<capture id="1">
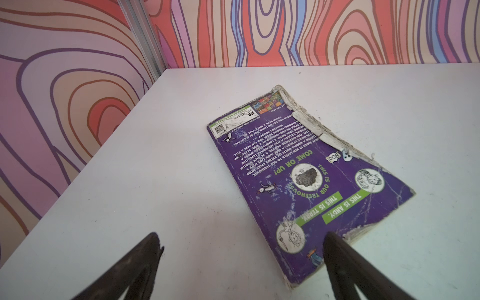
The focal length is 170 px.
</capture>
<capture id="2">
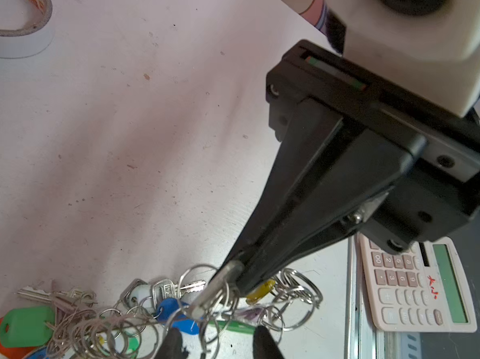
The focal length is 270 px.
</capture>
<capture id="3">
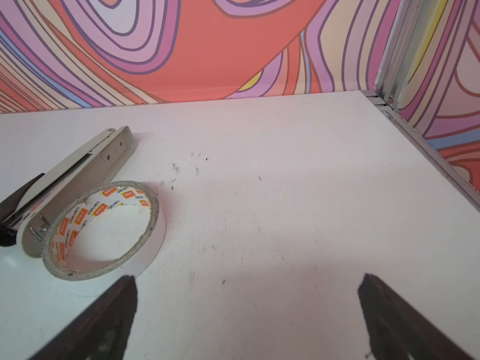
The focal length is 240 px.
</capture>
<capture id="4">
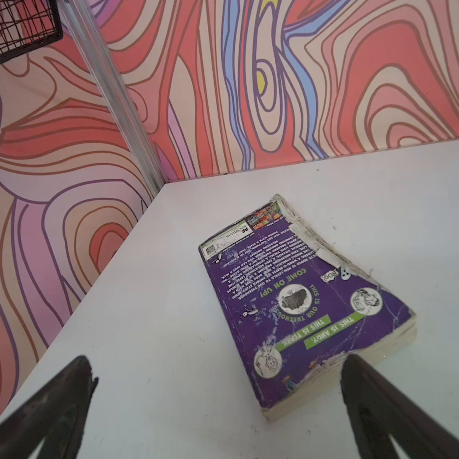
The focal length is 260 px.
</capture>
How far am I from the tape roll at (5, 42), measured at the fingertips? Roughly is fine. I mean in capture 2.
294 mm.
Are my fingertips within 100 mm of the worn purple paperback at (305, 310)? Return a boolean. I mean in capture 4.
False
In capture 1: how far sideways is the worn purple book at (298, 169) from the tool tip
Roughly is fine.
Right: 62 mm.
